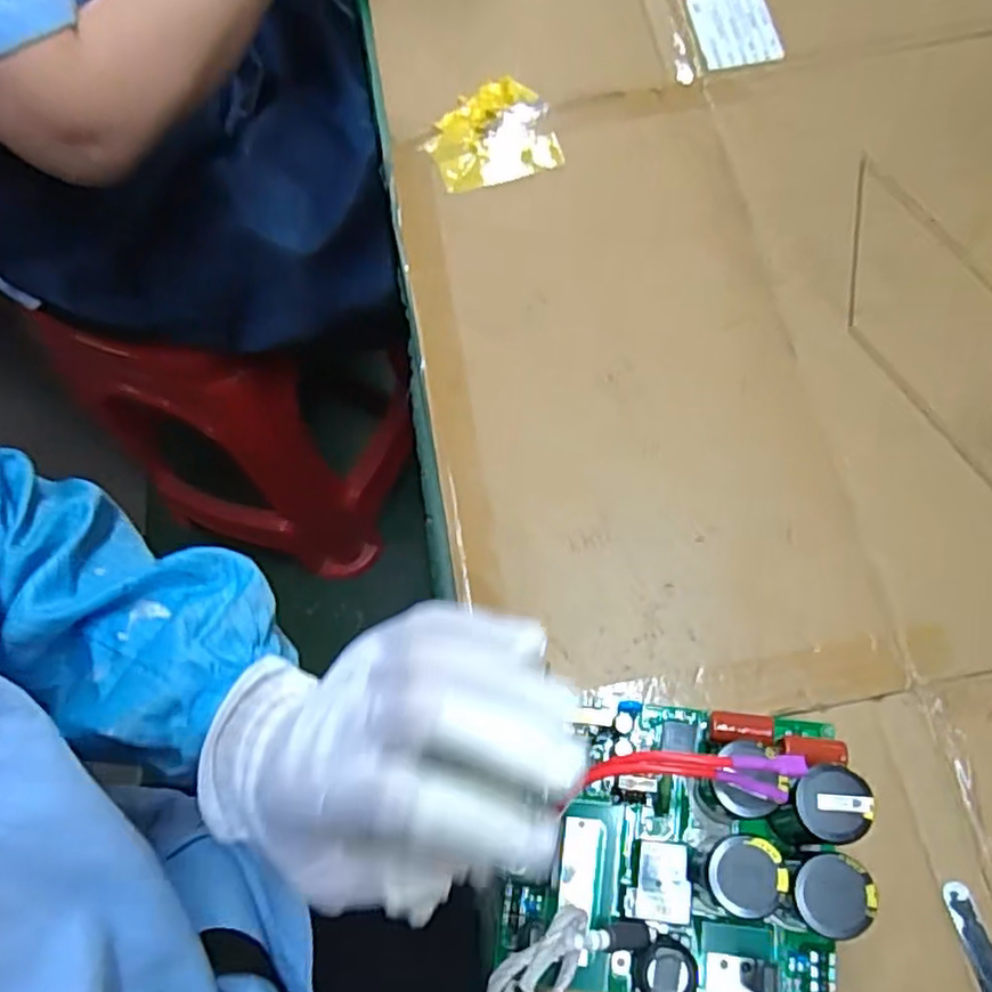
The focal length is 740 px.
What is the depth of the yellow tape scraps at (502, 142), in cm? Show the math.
Endpoints: (423, 151), (549, 110)
True size ≈ 8.2 cm
Size in the image = √((549 - 423)² + (151 - 110)²) = 133 px
Depth = focal length × true size / size in the image = 740 × 8.2 / 133 = 45.6 cm
